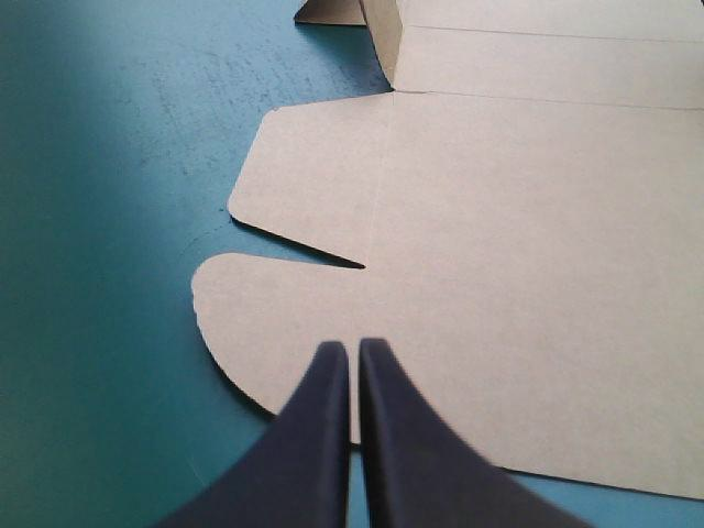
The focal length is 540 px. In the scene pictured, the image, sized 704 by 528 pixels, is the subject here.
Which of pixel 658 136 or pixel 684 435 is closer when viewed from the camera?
pixel 684 435

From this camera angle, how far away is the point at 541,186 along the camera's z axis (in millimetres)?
353

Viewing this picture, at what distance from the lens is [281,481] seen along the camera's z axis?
0.222 ft

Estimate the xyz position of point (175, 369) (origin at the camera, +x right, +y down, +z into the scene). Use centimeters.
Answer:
(-8.4, 6.5, 26.8)

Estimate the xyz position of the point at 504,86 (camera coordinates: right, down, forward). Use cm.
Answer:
(12.1, -11.7, 42.2)

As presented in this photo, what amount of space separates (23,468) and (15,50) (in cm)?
35.0

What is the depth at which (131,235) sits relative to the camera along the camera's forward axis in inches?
12.66

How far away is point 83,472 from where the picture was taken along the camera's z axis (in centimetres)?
23.7

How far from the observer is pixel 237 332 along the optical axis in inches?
11.02

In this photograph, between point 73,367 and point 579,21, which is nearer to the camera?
point 73,367

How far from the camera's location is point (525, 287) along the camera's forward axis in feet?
0.99

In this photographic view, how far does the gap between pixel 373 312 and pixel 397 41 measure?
25.9 centimetres

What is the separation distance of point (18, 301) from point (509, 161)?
0.31 m

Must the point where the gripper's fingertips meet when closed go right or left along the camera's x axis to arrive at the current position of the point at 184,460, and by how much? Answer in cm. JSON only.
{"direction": "left", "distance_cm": 7.3}

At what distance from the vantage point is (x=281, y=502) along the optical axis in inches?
2.47

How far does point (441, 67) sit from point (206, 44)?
7.70 inches

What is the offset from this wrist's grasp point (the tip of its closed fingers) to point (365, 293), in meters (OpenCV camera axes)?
(0.008, -0.001, 0.177)

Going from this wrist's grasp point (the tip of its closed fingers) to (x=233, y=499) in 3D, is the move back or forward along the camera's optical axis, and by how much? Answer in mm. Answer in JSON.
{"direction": "back", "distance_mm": 56}

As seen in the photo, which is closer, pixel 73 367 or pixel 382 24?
pixel 73 367

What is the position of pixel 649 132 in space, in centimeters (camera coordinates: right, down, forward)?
(21.3, -7.4, 38.7)

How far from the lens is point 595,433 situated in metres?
0.25

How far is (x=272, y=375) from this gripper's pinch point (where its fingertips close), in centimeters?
15.5

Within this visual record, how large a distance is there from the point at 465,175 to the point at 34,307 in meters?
0.26

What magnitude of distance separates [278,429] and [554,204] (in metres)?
0.30

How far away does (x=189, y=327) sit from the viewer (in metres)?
0.28
